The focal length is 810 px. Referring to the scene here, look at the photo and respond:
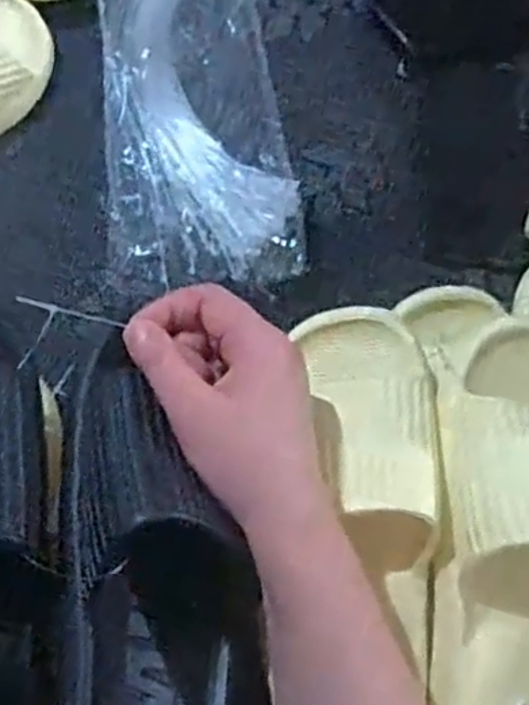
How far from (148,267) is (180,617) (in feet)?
0.80

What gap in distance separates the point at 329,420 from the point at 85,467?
0.13 metres

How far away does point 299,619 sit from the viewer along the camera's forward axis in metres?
0.38

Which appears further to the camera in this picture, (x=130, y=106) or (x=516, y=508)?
(x=130, y=106)

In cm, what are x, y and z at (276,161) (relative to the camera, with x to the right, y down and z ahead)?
(0.6, -13.5, 59.0)

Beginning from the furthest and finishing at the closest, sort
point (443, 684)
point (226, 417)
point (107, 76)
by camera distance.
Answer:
point (107, 76) > point (443, 684) > point (226, 417)

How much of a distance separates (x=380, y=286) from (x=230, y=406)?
0.23 meters

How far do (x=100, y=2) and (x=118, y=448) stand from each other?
1.196 ft

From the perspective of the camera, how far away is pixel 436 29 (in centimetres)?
66.9

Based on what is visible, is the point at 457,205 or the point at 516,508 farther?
the point at 457,205

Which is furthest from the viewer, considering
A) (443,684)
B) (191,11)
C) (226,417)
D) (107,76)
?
(191,11)

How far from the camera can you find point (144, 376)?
0.38 meters

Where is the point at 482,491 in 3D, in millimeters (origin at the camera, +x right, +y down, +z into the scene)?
(106, 70, 418)

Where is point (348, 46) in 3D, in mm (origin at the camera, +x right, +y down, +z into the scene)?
(61, -234, 650)

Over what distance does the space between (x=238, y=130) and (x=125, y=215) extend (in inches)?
4.41

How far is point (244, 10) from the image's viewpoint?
2.084ft

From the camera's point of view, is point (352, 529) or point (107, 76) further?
point (107, 76)

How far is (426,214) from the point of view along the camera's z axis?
0.60 metres

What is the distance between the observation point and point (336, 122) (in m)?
0.62

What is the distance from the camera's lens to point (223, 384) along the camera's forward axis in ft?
1.22

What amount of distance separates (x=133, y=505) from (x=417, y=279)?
30.2 cm

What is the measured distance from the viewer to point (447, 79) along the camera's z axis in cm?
65.3

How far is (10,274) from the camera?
52.6 cm
